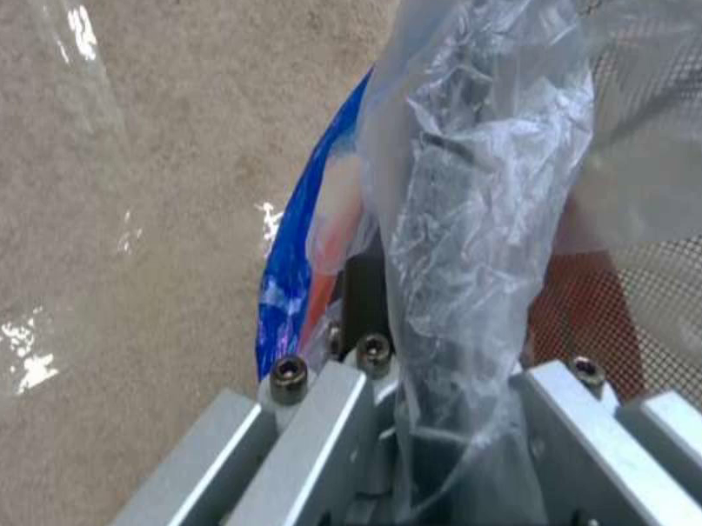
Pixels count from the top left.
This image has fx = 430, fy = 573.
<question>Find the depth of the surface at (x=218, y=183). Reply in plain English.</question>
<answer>Measured from the camera, the surface at (x=218, y=183) is 0.415 metres away.</answer>
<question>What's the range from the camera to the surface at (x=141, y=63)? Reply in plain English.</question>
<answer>The camera sees the surface at (x=141, y=63) at a depth of 0.418 metres.</answer>
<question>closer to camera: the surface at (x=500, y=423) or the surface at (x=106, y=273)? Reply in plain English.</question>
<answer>In the comparison between the surface at (x=500, y=423) and the surface at (x=106, y=273), the closer to the camera is the surface at (x=500, y=423).</answer>
